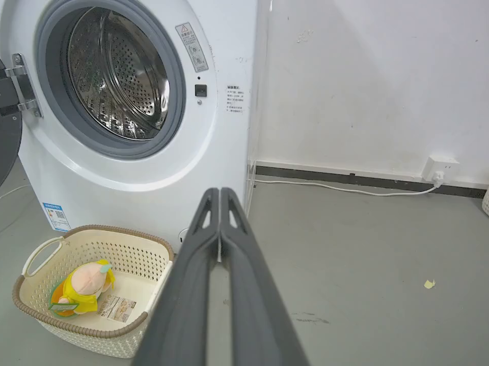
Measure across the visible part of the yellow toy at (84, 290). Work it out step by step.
Physical span ≈ 8.4 cm
Opposite edges: (68, 275), (97, 303)
Span in the image = √((97 - 68)² + (303 - 275)²) = 40 px
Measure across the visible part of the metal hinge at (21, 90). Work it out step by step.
Physical span ≈ 11.3 cm
Opposite edges: (11, 57), (28, 109)
Span in the image = √((28 - 11)² + (109 - 57)²) = 55 px
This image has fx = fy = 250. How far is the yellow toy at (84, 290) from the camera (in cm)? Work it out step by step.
Distance from the camera = focal length × physical span / span in the image = 250 × 8.4 / 40 = 52.5 cm
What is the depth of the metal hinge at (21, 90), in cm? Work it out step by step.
Distance from the camera = focal length × physical span / span in the image = 250 × 11.3 / 55 = 51.4 cm
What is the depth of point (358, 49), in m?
0.789
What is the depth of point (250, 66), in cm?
40.6
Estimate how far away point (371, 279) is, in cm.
66.1
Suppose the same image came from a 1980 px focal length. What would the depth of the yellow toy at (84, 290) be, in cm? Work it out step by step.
Distance from the camera = focal length × physical span / span in the image = 1980 × 8.4 / 40 = 415.8 cm
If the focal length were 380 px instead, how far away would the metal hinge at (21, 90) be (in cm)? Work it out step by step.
Distance from the camera = focal length × physical span / span in the image = 380 × 11.3 / 55 = 78.1 cm
